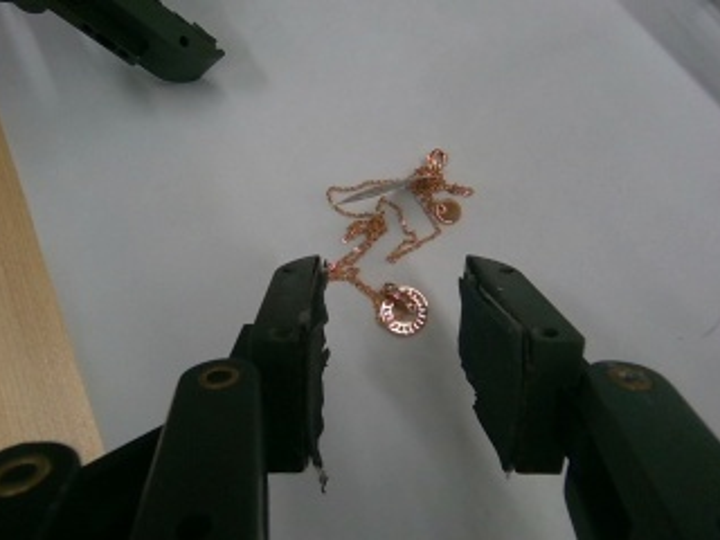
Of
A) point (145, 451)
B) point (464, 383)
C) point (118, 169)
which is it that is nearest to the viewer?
point (145, 451)

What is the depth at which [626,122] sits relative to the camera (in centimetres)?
14.3

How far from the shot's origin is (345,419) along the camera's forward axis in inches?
4.90

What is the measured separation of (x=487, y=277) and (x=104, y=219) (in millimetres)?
114

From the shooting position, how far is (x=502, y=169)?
5.55 inches

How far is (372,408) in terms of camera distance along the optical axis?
0.410 feet

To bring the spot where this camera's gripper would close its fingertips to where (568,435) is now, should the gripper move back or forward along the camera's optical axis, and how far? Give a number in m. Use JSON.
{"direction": "back", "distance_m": 0.042}

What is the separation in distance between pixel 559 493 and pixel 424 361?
0.146 ft

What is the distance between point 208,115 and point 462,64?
0.264 ft

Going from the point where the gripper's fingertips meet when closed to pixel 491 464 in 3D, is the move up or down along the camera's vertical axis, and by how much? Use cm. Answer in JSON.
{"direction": "down", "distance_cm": 3.9}

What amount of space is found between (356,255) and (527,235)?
48 millimetres

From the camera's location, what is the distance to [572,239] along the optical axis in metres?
0.134

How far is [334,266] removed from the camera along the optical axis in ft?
0.444

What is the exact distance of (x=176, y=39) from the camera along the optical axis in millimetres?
133

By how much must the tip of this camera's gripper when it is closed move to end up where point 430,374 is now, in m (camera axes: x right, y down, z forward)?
(0.011, 0.019, 0.014)

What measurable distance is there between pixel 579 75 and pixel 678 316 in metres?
0.076

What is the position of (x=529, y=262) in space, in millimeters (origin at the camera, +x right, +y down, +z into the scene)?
(46, -2, 133)

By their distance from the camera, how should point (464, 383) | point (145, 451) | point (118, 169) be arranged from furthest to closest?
point (118, 169), point (464, 383), point (145, 451)

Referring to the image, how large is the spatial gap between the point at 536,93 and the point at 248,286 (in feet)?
0.337

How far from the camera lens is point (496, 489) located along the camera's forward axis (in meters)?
0.118

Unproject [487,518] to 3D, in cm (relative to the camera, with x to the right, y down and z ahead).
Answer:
(3.0, 6.0, 11.7)

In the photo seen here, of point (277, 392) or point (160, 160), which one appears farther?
point (160, 160)

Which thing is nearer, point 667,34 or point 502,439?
point 502,439

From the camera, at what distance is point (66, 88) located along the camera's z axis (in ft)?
0.515

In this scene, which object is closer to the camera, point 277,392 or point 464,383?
point 277,392

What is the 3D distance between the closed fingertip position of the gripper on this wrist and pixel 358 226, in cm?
3.3

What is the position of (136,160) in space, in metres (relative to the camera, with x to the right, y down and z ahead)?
(-0.069, -0.034, 0.148)
